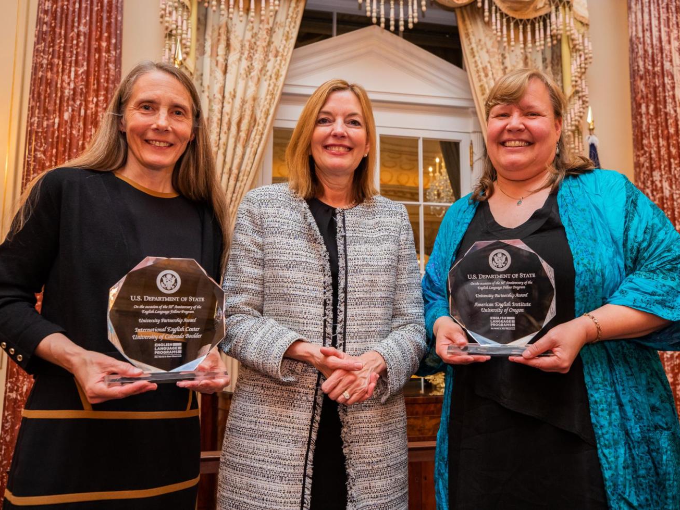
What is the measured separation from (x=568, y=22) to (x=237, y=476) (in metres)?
3.89

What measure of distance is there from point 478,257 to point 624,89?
391 cm

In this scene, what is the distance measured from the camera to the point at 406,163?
14.3 ft

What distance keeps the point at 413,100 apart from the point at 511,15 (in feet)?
2.97

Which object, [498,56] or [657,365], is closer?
[657,365]

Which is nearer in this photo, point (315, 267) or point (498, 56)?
point (315, 267)

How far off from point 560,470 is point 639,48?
3987mm

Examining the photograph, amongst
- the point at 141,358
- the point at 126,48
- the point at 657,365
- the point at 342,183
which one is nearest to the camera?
the point at 141,358

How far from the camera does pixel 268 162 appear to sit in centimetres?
413

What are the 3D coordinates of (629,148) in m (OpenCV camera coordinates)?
(2.25, -0.83, 4.36)

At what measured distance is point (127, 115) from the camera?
135cm

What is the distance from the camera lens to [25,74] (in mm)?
3711

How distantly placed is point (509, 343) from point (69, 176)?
3.37 ft

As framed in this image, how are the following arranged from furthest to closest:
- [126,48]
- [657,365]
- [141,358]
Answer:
[126,48]
[657,365]
[141,358]

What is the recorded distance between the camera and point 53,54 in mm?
3567

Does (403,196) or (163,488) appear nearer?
(163,488)

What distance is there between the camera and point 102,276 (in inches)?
47.5

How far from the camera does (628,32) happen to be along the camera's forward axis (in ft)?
14.2

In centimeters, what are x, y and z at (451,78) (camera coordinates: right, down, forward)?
(86, -136, 438)

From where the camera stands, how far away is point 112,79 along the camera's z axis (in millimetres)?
3632

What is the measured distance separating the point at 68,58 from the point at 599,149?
3777 mm

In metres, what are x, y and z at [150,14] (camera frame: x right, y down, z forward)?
(-1.28, -1.63, 3.88)

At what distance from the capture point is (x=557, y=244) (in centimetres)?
132
